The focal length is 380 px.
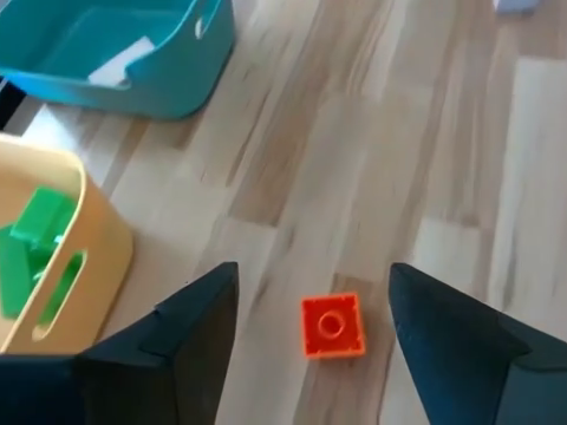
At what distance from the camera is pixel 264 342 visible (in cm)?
22.8

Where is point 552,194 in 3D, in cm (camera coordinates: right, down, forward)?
(16.6, -1.1, 23.4)

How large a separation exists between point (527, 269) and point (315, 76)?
0.204m

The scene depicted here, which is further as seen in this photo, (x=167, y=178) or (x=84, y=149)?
(x=84, y=149)

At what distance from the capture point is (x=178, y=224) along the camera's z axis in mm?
273

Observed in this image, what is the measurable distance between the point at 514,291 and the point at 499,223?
0.042 meters

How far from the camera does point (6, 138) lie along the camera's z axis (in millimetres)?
224

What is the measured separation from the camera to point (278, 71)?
1.041 feet

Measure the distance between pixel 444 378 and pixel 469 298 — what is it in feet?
0.059

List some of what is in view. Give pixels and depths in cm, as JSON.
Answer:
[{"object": "red-orange block", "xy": [331, 325], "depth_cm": 20.9}, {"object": "green block", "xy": [28, 247], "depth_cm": 24.6}]

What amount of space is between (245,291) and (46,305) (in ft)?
0.357

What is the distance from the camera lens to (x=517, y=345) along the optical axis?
0.063 meters

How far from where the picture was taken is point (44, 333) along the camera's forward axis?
0.657 feet

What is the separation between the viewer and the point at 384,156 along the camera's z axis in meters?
0.266

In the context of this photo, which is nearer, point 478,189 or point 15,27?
point 478,189

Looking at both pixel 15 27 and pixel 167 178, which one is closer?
pixel 167 178

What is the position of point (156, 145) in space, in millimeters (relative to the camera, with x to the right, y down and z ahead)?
(-101, -53, 304)

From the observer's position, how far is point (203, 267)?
25.6cm
